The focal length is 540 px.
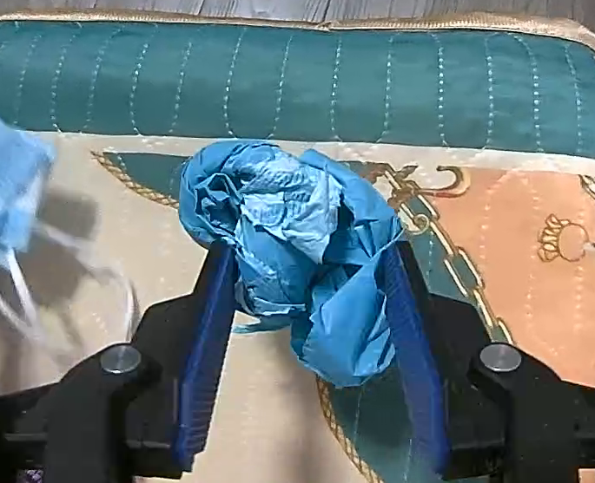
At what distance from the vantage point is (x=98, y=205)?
19.7 centimetres

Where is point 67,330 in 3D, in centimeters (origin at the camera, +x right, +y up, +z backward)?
(-9.0, -3.8, -19.6)

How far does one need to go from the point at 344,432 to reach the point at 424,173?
94 millimetres

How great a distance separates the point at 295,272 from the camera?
0.120 m

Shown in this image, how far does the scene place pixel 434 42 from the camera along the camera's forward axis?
0.188 m

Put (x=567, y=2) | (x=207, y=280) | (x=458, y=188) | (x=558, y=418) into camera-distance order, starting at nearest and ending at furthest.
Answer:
(x=558, y=418) → (x=207, y=280) → (x=458, y=188) → (x=567, y=2)

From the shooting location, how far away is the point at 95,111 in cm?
19.7

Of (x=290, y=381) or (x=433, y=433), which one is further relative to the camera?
(x=290, y=381)

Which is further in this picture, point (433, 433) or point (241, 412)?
point (241, 412)

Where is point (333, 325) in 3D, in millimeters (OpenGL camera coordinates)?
(8, -20, -122)

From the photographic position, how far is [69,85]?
19.9cm

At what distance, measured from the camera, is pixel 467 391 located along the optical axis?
0.254 feet

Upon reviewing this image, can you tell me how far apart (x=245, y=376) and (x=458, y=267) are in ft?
0.271

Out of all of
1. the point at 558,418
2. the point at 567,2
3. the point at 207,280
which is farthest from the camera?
the point at 567,2

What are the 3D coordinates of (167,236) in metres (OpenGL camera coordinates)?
(-0.048, 0.001, -0.193)

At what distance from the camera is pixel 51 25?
209 millimetres

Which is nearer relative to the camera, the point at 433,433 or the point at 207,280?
the point at 433,433

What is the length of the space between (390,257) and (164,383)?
0.059 metres

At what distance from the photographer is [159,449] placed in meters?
0.070

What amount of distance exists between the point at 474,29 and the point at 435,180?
6.7 cm

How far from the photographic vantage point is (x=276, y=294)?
0.122 m

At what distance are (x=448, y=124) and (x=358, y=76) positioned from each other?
0.121ft

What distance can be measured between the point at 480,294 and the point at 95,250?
0.465ft
